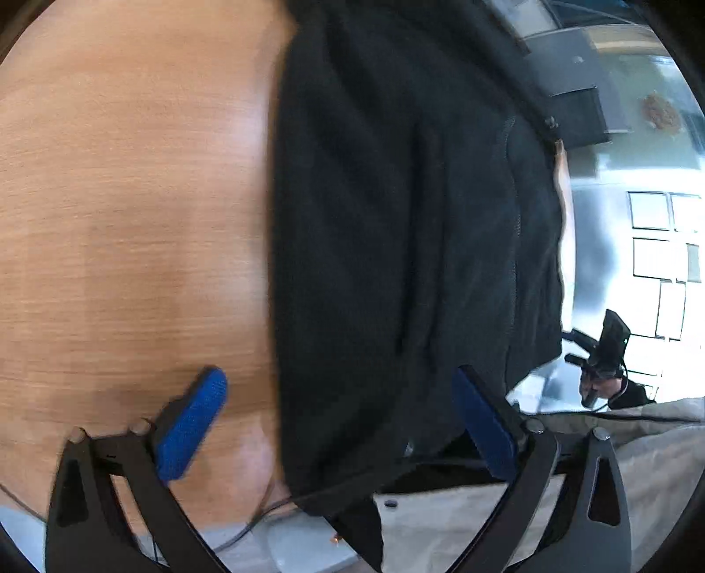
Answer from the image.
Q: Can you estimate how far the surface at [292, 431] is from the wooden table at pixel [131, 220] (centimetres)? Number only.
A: 18.7
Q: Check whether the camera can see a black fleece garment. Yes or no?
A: Yes.
